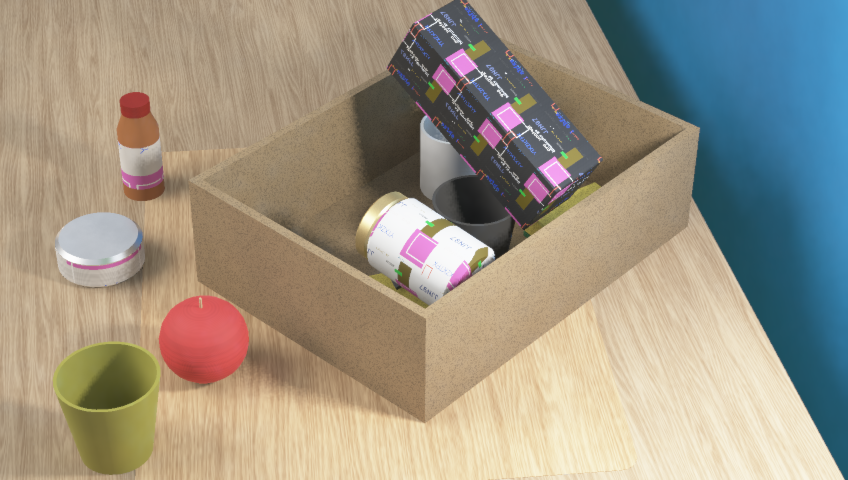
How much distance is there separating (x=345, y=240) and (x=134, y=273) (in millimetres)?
212

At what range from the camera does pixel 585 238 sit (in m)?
1.605

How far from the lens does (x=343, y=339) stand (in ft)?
5.091

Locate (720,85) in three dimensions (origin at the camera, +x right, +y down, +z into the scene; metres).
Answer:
(0.333, -0.174, 1.935)

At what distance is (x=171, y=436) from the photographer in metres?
1.507

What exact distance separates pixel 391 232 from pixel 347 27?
1.923 feet

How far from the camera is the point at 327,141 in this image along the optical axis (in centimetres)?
173.2

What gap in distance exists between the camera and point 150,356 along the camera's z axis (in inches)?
57.62

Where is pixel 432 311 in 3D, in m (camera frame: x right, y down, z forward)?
(0.007, 0.061, 1.458)

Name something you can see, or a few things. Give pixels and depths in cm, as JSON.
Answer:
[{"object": "jar", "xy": [419, 247], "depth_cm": 154.1}, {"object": "bottle", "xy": [139, 149], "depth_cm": 175.1}]

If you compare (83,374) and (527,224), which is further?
(527,224)

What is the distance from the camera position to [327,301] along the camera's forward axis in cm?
154.2

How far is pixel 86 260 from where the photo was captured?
165.2cm

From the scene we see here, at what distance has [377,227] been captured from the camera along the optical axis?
61.49 inches

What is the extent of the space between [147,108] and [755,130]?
2.105ft

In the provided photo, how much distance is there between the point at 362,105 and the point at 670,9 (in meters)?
0.512

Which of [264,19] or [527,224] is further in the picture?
[264,19]

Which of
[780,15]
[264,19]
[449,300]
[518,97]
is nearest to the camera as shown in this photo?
[449,300]
